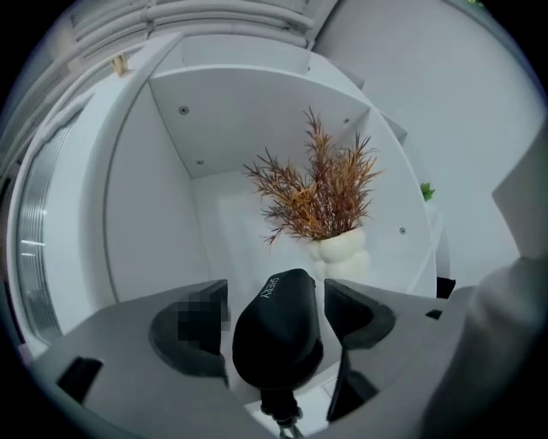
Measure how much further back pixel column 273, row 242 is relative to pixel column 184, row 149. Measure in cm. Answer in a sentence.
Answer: The gap is 11.5 cm.
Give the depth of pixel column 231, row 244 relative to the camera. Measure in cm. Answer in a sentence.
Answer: Its depth is about 28.1 cm.
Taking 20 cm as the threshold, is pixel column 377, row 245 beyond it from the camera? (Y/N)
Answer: Y
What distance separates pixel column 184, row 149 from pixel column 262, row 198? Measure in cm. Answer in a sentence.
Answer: They're about 19.8 cm apart.
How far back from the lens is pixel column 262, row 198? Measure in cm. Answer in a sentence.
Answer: That's 31.6 cm.
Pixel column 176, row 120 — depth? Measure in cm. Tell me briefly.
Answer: Somewhere near 13.3 cm.
